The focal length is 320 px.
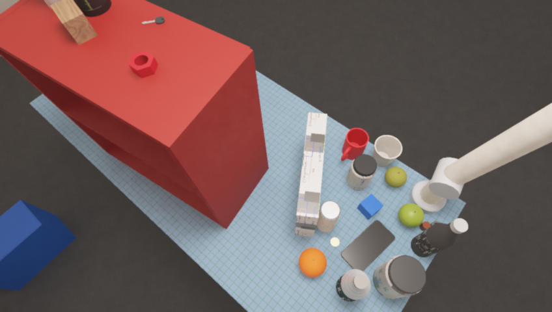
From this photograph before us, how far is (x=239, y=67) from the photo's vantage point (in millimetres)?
564

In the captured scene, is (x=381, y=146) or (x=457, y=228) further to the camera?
(x=381, y=146)

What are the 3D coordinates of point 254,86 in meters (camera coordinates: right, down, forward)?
(-0.043, -0.142, 0.653)

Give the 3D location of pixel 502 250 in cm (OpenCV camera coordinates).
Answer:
(104.8, 43.9, 149.4)

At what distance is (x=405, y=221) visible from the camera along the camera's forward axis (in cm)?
89.3

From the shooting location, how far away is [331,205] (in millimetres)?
827

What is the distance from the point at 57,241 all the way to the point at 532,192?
2311 mm

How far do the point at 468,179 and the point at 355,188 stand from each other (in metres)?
0.303

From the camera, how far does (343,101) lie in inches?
74.98

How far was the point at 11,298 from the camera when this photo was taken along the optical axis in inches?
58.16

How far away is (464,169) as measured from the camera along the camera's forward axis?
2.383 ft

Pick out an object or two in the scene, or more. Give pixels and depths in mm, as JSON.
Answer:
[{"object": "mug", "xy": [357, 140], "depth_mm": 1039}, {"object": "box", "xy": [311, 175], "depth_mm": 795}, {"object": "block", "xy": [74, 21], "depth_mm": 564}, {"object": "jar", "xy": [361, 172], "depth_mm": 880}]

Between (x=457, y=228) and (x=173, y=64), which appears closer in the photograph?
(x=173, y=64)

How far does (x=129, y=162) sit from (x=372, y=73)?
1.527 metres

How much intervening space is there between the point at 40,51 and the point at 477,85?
2.119 m

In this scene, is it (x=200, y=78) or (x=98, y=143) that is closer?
(x=200, y=78)

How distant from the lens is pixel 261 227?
944 mm

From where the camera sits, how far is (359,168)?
0.886 meters
